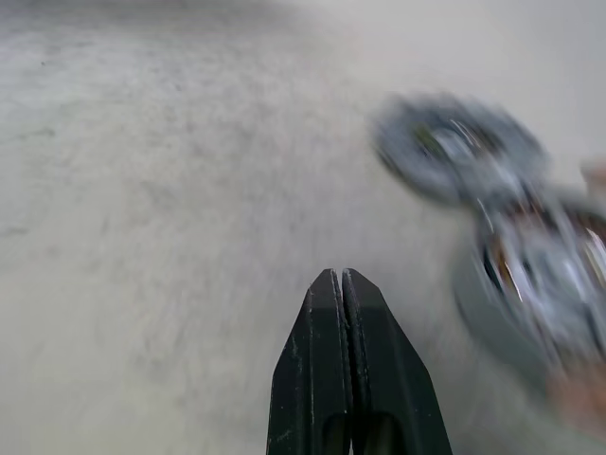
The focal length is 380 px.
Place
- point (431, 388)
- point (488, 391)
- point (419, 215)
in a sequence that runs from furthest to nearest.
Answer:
point (419, 215), point (488, 391), point (431, 388)

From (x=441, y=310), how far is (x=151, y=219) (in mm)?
118

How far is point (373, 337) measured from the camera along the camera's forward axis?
71 mm

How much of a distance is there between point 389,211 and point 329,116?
0.07 m

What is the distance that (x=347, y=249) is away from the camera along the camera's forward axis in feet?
0.50

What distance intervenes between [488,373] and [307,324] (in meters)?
0.08

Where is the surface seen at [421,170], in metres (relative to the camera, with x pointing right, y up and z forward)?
(0.057, 0.027, 0.178)

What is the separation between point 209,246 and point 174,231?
0.02 metres

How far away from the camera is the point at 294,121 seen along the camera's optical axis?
0.20 metres

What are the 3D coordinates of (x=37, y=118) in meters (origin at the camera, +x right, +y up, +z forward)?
(-0.125, 0.051, 0.177)

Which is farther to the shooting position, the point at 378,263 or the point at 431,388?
the point at 378,263

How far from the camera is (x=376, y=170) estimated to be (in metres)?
0.18

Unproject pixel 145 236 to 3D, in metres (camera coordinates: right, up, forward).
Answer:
(-0.061, -0.004, 0.147)

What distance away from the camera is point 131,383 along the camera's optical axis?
11.3cm

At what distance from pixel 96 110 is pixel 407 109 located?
0.534 feet

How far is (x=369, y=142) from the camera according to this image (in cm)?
19.6

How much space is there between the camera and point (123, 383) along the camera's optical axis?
11.3 cm

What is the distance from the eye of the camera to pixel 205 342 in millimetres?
124

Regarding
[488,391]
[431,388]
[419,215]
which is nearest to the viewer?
[431,388]

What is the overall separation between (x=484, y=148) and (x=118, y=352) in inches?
7.20

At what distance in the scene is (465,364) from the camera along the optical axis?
0.12 m

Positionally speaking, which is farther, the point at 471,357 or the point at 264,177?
the point at 264,177
